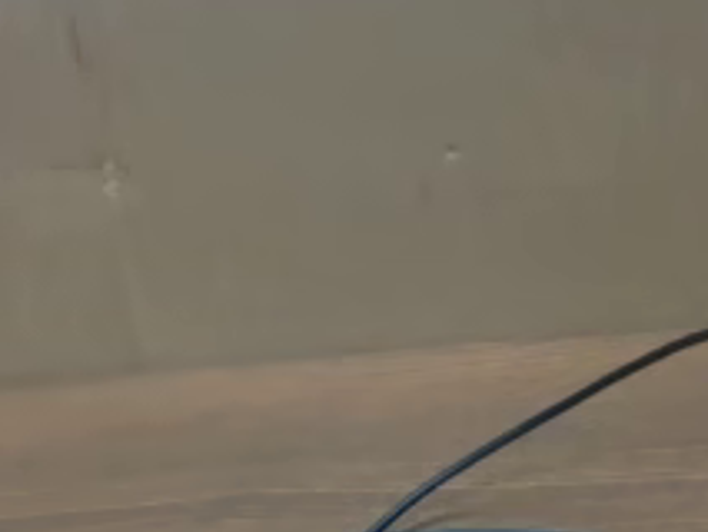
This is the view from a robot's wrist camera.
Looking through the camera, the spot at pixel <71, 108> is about 61.1 cm away.
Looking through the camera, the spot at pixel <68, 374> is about 66.1 cm away.
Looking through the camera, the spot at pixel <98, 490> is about 52.2 cm away.
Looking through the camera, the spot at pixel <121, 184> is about 62.3 cm away.
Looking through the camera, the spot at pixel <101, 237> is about 63.4 cm away.
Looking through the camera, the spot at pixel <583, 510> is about 45.6 cm away.
